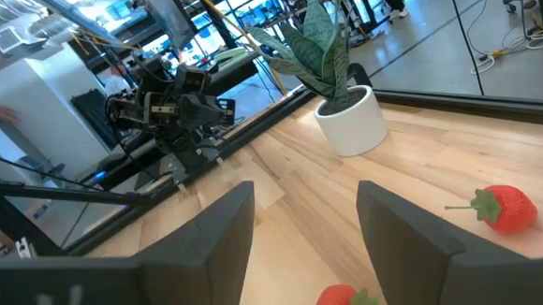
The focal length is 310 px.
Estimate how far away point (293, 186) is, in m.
0.48
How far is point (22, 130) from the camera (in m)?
4.50
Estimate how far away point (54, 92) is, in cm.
462.1
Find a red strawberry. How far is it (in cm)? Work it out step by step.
Pixel: (506, 210)
Endpoints: (486, 223), (503, 185)
Size in the image = sqrt((503 - 486)^2 + (223 - 185)^2) = 42 px
Actual size ≈ 3.5 cm
Depth = focal length * actual size / size in the image = 310 * 3.5 / 42 = 25.8 cm
